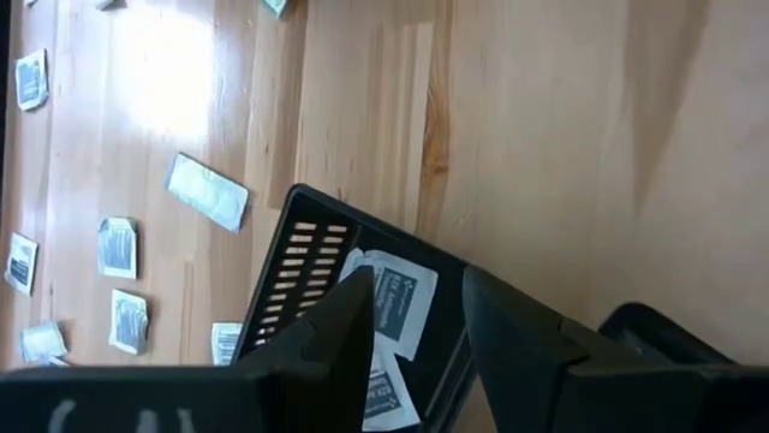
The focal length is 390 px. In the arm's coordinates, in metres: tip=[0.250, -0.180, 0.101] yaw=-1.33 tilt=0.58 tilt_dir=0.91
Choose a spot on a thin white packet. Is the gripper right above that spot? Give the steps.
Thin white packet: at (198, 185)
Spot straight below the gripper: (481, 273)
Gap right in the picture ≈ -0.210 m
Gap up in the picture ≈ 0.063 m
Picture right, in the arm's axes = (cos(yaw), sin(yaw)) = (cos(-1.33), sin(-1.33)) = (0.238, -0.971)
Picture up, in the arm's axes = (-sin(yaw), cos(yaw)) = (0.971, 0.238)
Move = gap right × picture right + gap up × picture up = -0.210 × (0.238, -0.971) + 0.063 × (0.971, 0.238) = (0.011, 0.219) m
Target = tip + move = (0.250, -0.180) + (0.011, 0.219) = (0.261, 0.039) m
Length of the move = √(0.011² + 0.219²) = 0.219 m
Lined up (within 0.02 m)? 0.219 ≥ 0.02, so no
